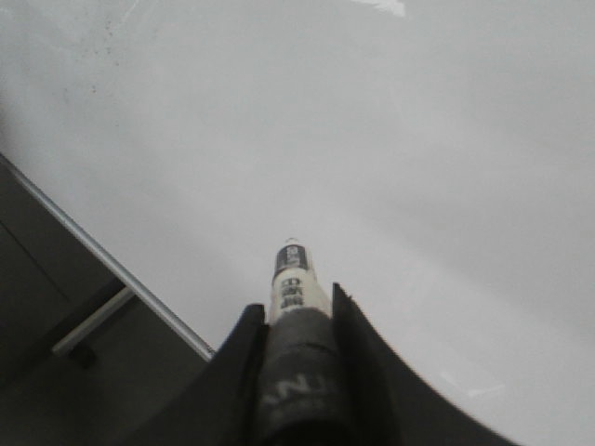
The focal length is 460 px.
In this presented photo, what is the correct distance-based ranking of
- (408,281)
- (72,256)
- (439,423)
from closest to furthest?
(439,423) → (408,281) → (72,256)

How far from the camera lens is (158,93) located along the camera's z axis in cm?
45.9

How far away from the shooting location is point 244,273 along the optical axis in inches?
16.59

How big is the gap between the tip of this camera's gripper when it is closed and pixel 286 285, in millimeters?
15

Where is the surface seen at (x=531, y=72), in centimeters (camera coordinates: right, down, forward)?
(13.1, -7.8, 25.5)

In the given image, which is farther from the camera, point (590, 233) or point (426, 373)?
point (426, 373)

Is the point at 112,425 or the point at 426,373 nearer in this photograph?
the point at 426,373

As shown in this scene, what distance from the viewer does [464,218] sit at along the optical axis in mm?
288

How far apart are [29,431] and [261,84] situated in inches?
44.60

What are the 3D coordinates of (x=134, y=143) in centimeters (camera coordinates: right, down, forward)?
(-17.3, -7.4, 49.6)

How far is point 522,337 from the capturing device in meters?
0.28

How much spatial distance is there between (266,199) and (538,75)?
0.720 feet

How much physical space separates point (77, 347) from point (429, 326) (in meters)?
1.15

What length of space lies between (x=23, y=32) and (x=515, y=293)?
2.087 ft

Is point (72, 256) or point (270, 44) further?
point (72, 256)

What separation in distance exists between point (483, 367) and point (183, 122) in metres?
0.33

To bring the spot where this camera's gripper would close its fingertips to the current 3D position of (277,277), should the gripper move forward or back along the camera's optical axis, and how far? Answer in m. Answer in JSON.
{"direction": "forward", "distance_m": 0.021}

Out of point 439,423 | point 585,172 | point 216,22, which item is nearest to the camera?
point 439,423

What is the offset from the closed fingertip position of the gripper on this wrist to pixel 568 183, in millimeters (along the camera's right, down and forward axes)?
(146, -48, 135)

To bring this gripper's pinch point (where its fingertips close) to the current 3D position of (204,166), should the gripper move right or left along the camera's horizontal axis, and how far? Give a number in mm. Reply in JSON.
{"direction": "left", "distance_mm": 89}

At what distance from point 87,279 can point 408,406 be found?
1191mm

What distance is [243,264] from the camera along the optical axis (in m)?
0.42

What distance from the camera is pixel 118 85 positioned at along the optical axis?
0.49 metres

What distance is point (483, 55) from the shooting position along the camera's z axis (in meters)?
0.27

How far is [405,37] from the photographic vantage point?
295mm

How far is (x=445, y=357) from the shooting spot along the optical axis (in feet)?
1.02

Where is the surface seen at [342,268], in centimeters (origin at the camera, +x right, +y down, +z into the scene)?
(3.7, 4.4, 35.3)
